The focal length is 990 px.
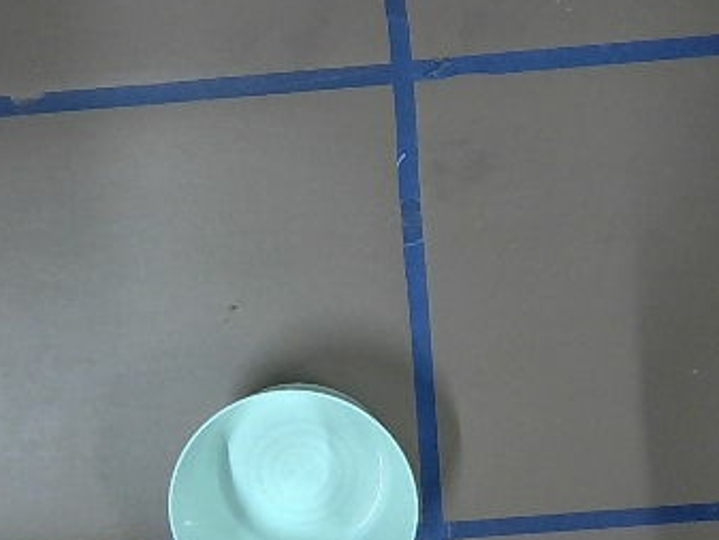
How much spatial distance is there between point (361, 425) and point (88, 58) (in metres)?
0.22

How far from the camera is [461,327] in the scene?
496mm

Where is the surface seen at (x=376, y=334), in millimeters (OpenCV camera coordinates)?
(9, 32, 497)

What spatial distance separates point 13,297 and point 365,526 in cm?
21.2

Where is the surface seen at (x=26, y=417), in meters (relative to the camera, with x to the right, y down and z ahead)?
(-0.169, 0.075, 0.507)

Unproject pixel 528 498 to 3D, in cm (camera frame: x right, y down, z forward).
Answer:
(8.7, 11.8, 51.4)

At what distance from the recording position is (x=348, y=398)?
1.628 feet

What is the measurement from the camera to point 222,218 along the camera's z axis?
48.7cm

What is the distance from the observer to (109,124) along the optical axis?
18.86 inches

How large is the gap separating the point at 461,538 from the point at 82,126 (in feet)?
0.93

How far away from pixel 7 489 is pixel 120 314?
111 mm

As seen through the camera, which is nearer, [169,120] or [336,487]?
[169,120]

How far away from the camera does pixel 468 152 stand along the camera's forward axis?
0.48m

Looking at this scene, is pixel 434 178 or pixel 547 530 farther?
pixel 547 530

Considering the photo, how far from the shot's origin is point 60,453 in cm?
51.0

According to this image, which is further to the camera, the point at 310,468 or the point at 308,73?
the point at 310,468

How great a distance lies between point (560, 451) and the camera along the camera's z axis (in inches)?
20.02

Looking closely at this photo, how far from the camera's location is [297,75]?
1.550 feet

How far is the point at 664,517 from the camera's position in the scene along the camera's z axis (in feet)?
1.69

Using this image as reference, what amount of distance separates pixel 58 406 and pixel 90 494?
4.9 cm

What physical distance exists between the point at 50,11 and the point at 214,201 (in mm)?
118
